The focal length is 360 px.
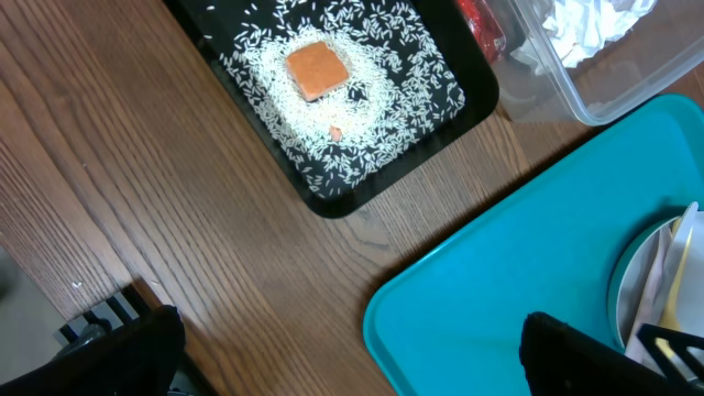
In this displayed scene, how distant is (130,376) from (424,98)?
0.984 feet

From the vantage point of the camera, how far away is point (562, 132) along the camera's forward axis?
1.164 ft

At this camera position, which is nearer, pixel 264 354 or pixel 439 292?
pixel 264 354

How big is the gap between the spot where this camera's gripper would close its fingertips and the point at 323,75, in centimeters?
23.0

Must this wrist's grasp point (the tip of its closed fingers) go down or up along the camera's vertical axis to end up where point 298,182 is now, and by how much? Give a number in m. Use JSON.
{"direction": "up", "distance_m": 0.049}

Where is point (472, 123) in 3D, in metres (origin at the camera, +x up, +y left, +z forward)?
(0.069, -0.109, 0.326)

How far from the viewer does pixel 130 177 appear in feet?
0.95

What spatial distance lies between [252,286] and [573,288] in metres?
0.33

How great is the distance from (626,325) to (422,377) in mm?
230

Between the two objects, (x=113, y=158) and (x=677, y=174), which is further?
(x=677, y=174)

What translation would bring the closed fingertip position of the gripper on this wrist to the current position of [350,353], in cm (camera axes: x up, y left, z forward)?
(-11.3, 0.2, 24.5)

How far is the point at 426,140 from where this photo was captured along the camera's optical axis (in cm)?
32.7

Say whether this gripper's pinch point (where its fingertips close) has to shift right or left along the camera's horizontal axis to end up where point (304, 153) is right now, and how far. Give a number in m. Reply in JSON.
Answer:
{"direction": "left", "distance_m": 0.042}

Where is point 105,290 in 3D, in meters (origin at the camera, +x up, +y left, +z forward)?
(-0.076, 0.208, 0.295)

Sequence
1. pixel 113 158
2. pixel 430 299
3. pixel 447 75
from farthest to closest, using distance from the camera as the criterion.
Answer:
1. pixel 430 299
2. pixel 447 75
3. pixel 113 158

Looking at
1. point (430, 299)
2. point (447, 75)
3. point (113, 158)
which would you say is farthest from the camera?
point (430, 299)

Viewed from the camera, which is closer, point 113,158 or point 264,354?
point 113,158

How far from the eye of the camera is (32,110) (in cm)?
27.3

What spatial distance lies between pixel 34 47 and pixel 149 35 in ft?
0.27

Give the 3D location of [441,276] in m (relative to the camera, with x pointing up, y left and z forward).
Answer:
(-0.075, -0.086, 0.347)

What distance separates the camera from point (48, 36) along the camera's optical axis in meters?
0.27

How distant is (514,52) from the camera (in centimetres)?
28.2

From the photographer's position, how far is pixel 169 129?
0.29 m

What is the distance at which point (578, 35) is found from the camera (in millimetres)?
297

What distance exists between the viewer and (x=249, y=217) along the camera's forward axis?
31.0 centimetres

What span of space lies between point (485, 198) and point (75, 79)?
1.197 feet

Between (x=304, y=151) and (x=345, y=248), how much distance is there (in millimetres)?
95
